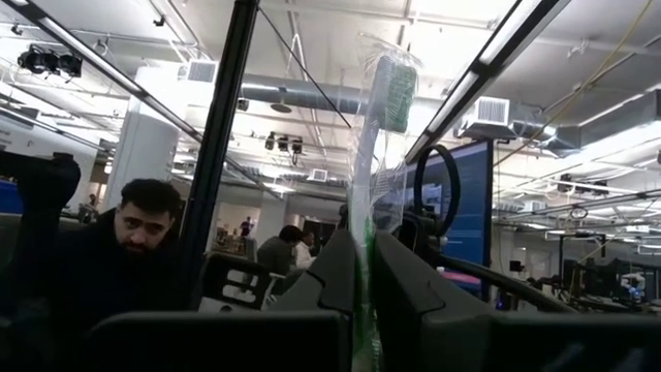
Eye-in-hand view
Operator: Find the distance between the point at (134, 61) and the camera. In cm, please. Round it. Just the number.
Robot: 343
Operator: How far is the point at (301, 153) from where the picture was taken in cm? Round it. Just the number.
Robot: 510
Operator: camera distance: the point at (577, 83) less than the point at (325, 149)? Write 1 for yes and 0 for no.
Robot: 1
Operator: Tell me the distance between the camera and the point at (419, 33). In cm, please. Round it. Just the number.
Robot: 282
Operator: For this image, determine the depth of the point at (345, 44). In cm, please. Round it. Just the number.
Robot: 309
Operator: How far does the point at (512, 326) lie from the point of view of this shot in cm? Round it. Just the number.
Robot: 3
